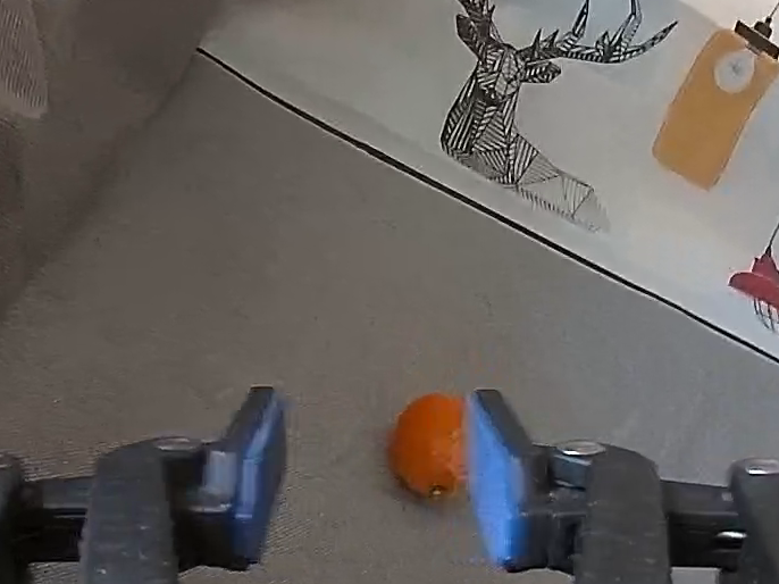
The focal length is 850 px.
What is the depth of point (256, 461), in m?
0.108
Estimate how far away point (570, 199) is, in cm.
53.3
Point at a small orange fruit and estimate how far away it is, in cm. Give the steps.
Position in the image: (433, 428)
Opposite edges: (425, 498), (427, 394)
Size in the image = √((427 - 425)² + (498 - 394)²) = 104 px
Physical size ≈ 4.0 cm
Depth = focal length × physical size / size in the image = 850 × 4.0 / 104 = 32.7 cm
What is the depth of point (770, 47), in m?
0.548
